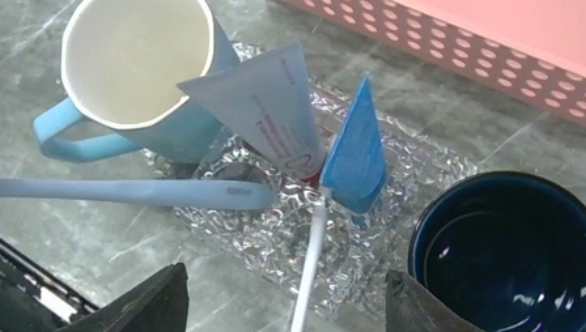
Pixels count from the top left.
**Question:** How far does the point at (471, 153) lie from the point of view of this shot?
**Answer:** 14.1 inches

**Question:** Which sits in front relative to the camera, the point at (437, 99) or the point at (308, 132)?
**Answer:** the point at (308, 132)

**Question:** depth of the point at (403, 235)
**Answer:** 13.9 inches

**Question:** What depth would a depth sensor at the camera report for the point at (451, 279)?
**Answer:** 13.0 inches

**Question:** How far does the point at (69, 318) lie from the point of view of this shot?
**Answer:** 15.0 inches

